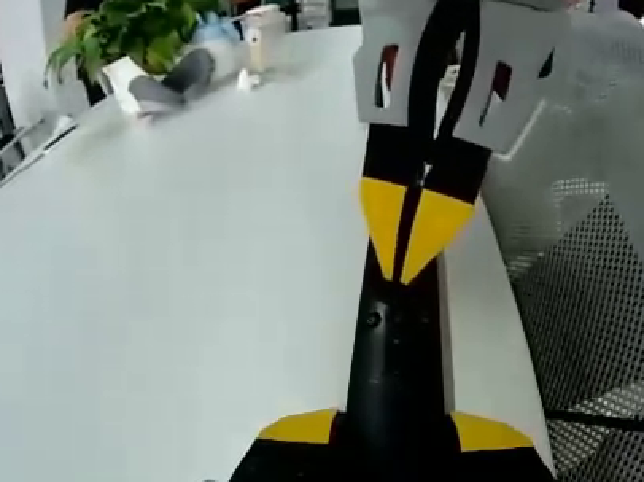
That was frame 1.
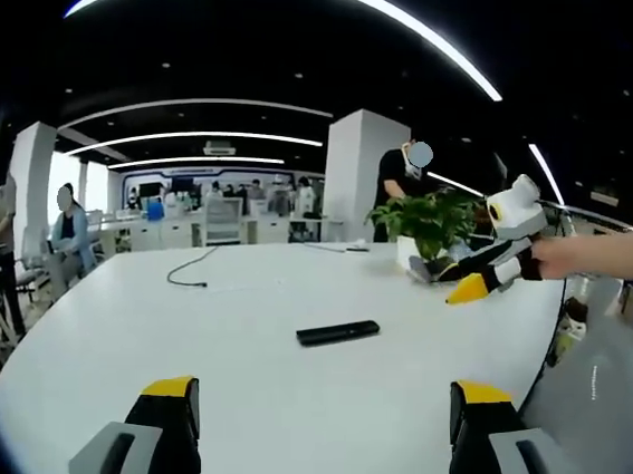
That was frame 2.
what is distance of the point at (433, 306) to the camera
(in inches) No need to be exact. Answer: 20
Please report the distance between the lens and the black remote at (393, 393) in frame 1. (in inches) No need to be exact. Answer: 4
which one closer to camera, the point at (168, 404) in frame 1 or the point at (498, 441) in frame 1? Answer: point at (498, 441) in frame 1
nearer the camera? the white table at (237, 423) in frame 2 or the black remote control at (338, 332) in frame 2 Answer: white table
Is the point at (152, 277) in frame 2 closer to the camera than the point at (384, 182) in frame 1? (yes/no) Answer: No.
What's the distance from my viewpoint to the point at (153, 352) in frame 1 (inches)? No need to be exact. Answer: 6
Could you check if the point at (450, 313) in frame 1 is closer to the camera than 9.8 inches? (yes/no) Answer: Yes.
